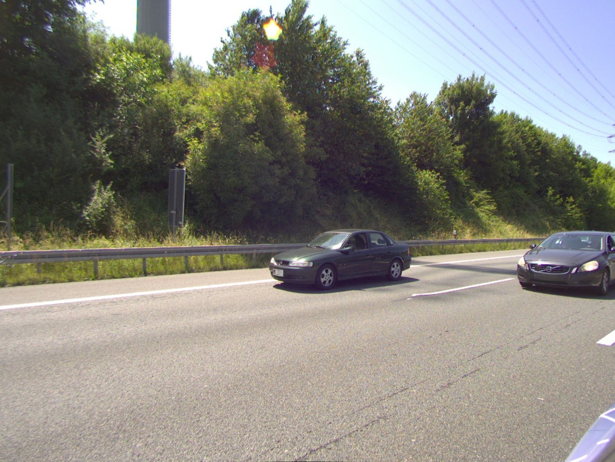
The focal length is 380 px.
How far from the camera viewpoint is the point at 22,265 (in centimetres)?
1006

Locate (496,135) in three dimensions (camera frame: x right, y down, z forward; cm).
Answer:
(2213, -1080, 4478)

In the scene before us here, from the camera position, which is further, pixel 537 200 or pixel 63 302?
pixel 537 200

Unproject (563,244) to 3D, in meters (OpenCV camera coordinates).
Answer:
(7.32, 0.37, 10.94)

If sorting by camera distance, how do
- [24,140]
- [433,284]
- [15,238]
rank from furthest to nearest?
[24,140] > [15,238] > [433,284]

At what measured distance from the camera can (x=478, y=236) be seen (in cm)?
3008

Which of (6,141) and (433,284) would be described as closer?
(433,284)

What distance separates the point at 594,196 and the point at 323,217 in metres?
54.7

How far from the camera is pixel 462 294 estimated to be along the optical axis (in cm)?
850

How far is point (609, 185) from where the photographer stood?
6604 centimetres

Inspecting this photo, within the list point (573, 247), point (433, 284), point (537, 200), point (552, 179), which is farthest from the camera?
point (552, 179)

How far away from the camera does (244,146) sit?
1636 centimetres

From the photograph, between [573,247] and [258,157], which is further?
[258,157]

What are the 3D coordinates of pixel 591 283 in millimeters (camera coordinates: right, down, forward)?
(6254, 1112, 8443)

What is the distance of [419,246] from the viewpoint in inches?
835

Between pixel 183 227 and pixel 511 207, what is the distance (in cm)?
4025

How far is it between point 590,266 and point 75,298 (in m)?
11.1

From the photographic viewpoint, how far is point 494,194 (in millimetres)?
43346

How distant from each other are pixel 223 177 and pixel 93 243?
249 inches

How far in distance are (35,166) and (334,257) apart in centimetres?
1244

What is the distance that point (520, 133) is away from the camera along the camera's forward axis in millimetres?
54748

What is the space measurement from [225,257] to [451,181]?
28.0 m

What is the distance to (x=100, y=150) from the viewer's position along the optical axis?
15651mm
